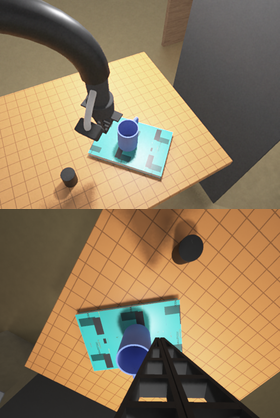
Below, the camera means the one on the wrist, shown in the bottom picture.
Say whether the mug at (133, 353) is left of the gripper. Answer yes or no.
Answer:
yes
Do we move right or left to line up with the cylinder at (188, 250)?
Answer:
It's right for the cylinder at (188, 250).
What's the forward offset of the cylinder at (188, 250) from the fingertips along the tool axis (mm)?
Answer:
About 98 mm along the axis.
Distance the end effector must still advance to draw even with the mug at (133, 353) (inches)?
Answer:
Close to 4.4 in.
